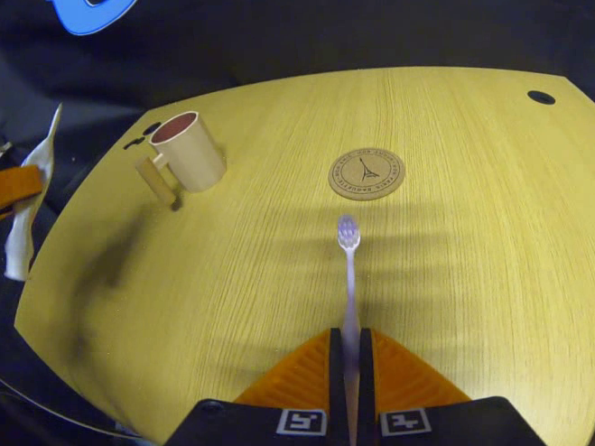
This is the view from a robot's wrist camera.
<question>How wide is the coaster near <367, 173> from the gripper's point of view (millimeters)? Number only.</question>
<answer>87</answer>
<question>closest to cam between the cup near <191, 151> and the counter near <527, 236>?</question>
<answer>counter</answer>
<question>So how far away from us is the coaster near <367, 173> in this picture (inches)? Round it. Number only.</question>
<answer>13</answer>
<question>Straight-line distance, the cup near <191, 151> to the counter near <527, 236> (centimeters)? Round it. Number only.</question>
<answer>39</answer>
